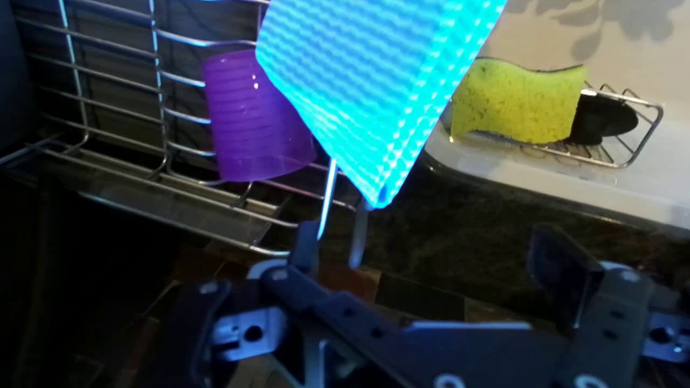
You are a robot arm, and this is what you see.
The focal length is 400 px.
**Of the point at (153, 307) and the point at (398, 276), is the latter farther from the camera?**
Yep.

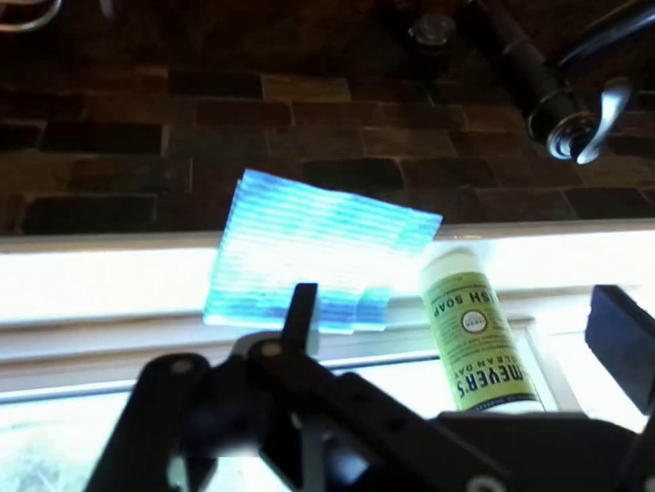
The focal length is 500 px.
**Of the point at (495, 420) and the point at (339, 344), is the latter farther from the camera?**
Yep.

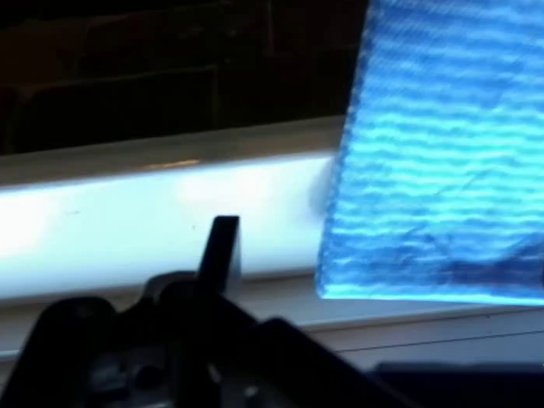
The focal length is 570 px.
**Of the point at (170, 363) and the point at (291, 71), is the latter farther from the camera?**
Yep.

